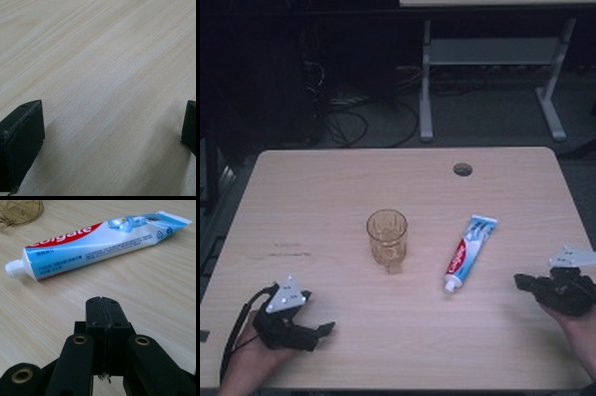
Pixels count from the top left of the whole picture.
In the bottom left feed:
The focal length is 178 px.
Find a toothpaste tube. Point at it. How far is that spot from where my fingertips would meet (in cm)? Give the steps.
Where the fingertips would meet: pixel (97, 308), depth ≈ 11.2 cm
Toothpaste tube: pixel (94, 238), depth ≈ 19.0 cm
Ahead = object depth − fingertip depth = 19.0 − 11.2 = 7.8 cm
Right of the fingertips ≈ 0.3 cm
Down from the fingertips ≈ -7.0 cm
Straight-line distance = √(ahead² + right² + down²) = √(7.8² + 0.3² + (-7.0)²) = 10.5 cm
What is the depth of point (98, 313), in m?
0.087
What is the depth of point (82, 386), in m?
0.049
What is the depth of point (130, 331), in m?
0.077
